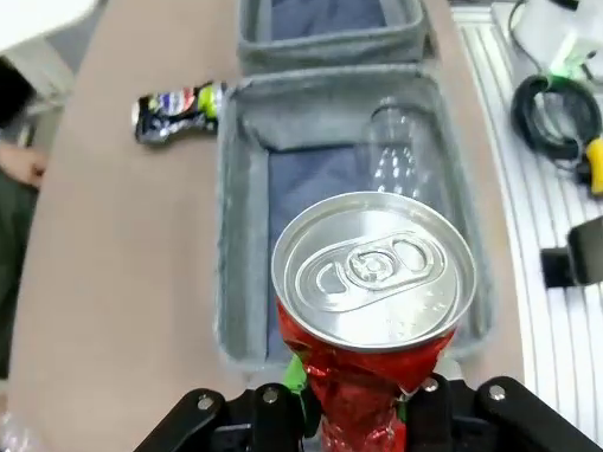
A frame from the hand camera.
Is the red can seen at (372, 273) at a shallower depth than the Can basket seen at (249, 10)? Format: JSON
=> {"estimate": true}
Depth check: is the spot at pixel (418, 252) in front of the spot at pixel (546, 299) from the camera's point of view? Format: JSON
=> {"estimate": true}
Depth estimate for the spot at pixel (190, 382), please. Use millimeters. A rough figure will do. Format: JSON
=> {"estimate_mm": 406}
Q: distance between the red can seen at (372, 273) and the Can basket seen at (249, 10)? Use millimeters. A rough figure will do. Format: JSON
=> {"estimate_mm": 533}
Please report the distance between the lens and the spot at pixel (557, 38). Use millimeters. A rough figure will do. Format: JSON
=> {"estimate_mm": 567}
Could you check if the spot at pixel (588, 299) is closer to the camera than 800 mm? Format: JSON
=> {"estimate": true}
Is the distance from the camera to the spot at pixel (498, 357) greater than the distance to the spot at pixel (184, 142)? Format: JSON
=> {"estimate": false}
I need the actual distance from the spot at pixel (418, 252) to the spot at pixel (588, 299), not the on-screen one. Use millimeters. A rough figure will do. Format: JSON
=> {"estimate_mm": 546}
